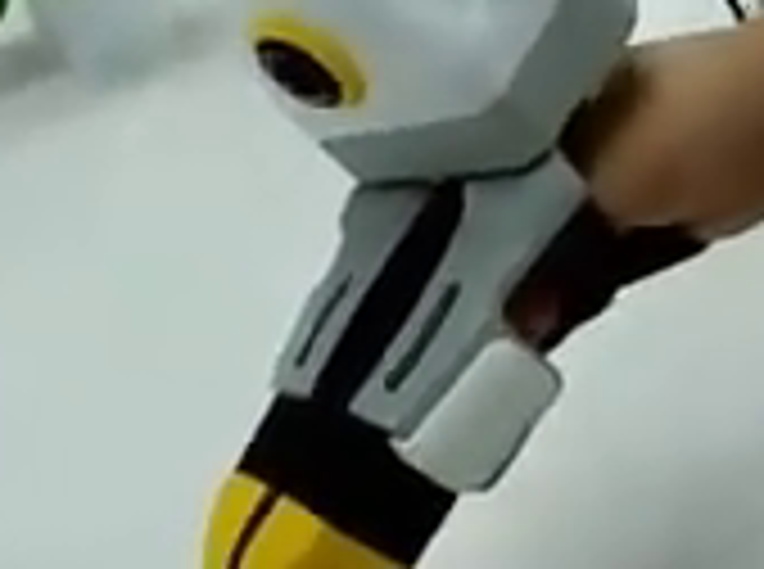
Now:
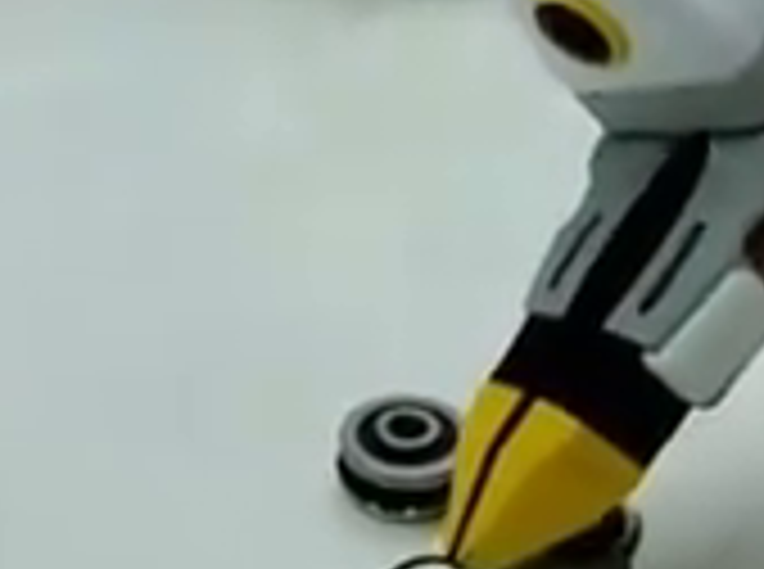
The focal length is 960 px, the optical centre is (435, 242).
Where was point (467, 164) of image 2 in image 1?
[196, 331]
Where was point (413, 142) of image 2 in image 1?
[126, 314]
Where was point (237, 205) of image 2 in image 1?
out of view
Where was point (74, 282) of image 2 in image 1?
out of view
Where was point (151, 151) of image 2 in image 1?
out of view
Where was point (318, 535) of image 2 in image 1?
out of view
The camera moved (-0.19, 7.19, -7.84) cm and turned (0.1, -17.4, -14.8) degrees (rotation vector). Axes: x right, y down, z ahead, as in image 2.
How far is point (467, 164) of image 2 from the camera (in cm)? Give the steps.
Same point in image 1: (196, 331)
Lens distortion: small
With the camera's turn undone = (196, 331) rotated by (-0.1, 17.4, 14.8) degrees = (475, 305)
Parallax in y = 305 - 164 = 141 px
Pixels from centre = 305 - 242 = 63 px
Depth = (focal length × move down - pixels from centre × move ahead) / parallax = (960 × 7.19 - 63 × (-7.84)) / 141 = (6902.4 - (-493.92)) / 141 = 7396.32 / 141 = 52.5 cm
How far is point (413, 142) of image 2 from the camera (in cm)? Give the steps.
Same point in image 1: (126, 314)
Lens distortion: too large to triangulate
Depth by eye ≈ 54.8 cm
